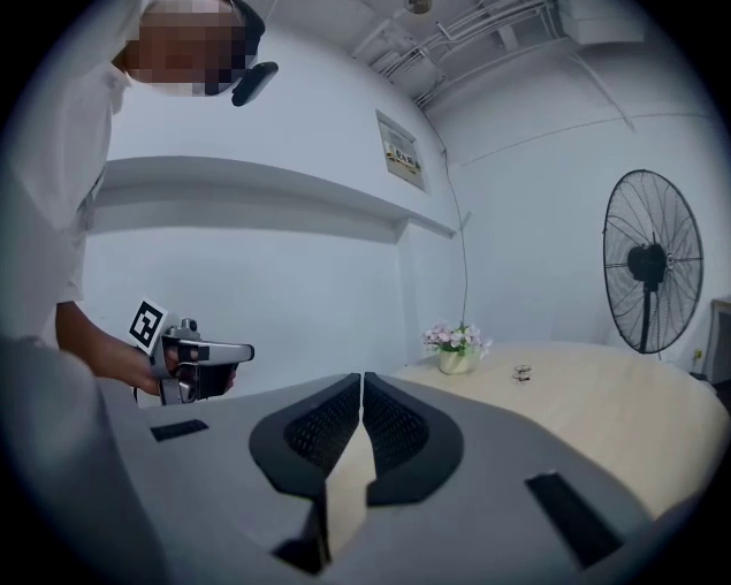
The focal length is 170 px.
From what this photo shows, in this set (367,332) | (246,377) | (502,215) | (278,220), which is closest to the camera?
(246,377)

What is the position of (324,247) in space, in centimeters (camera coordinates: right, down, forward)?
(-17.6, -19.2, 71.6)

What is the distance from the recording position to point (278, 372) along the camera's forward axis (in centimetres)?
56.5

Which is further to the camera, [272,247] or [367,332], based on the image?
[367,332]

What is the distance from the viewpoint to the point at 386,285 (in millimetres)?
940

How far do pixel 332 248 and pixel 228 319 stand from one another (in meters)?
0.48

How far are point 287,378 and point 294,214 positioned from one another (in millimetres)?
631

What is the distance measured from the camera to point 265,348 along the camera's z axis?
1.788 feet

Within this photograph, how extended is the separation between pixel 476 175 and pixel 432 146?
0.47 meters

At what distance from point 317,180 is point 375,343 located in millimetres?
777

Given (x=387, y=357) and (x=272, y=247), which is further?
(x=387, y=357)

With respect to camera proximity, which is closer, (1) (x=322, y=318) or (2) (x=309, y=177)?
(2) (x=309, y=177)

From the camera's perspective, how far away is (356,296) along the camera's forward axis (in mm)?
810

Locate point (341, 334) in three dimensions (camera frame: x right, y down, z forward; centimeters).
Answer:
(-10.5, 18.4, 74.8)

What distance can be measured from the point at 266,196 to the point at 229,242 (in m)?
0.23

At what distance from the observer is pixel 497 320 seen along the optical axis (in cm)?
116.7

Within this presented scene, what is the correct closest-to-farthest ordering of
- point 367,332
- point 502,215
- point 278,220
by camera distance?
point 278,220, point 367,332, point 502,215

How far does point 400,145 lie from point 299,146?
0.82m

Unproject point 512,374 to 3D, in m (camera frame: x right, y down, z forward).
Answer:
(0.455, 0.257, 0.416)

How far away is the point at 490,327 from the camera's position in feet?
3.97

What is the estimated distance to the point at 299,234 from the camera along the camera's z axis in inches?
25.59

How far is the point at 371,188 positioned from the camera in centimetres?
70.6

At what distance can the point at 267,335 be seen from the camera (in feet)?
1.82
